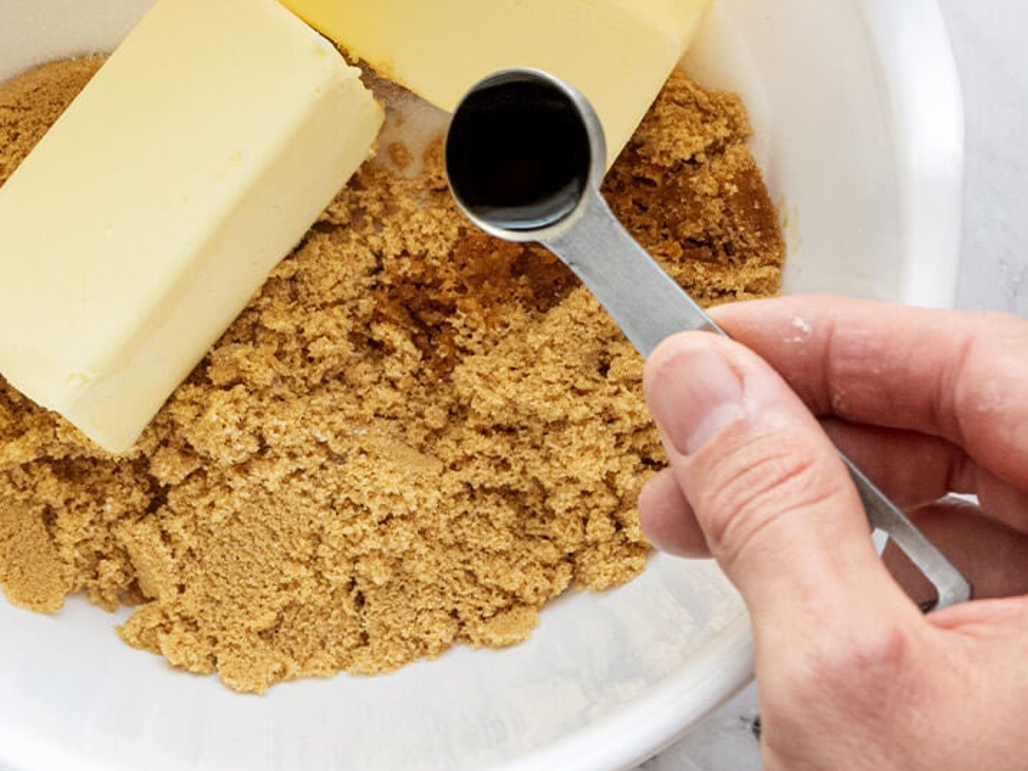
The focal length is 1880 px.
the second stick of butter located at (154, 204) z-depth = 12.6 in
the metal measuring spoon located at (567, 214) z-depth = 11.2 in
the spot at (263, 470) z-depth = 12.9 in
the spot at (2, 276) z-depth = 12.7 in
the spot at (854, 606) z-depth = 9.4 in
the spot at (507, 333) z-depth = 13.0 in
